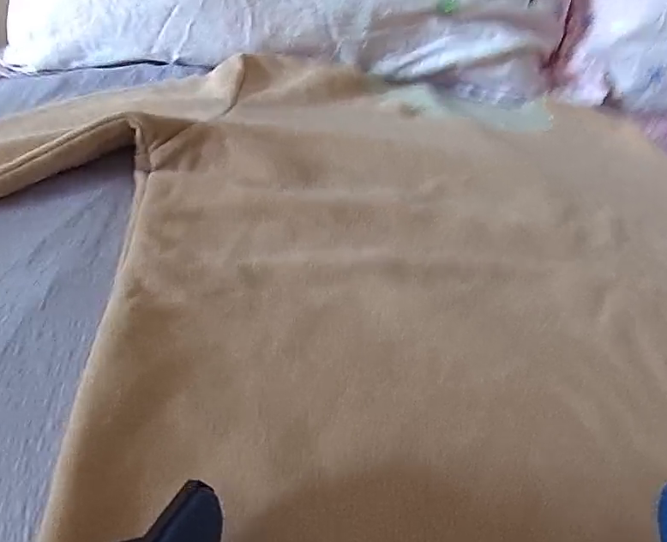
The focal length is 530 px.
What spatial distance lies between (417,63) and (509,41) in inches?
3.37

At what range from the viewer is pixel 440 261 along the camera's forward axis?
0.705 ft

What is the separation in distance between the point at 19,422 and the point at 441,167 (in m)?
0.242

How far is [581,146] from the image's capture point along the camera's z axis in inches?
15.07

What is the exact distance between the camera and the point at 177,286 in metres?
0.183

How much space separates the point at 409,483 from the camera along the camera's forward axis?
131 millimetres

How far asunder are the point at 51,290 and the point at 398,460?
14.2 cm

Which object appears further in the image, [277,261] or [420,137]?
[420,137]

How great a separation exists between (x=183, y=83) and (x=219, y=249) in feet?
0.710

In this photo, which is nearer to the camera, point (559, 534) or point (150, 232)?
point (559, 534)

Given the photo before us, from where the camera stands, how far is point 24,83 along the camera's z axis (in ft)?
1.213

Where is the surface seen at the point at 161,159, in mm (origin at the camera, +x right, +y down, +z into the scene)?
(-86, -56, 248)

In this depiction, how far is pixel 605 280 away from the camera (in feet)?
0.733

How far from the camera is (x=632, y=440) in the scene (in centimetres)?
14.7

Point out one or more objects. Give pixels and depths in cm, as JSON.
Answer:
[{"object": "shirt", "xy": [446, 336], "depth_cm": 18.0}]

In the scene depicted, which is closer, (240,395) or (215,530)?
(215,530)

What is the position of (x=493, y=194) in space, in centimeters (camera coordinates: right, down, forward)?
(8.4, -4.3, 27.3)

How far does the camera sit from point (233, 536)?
0.376 ft
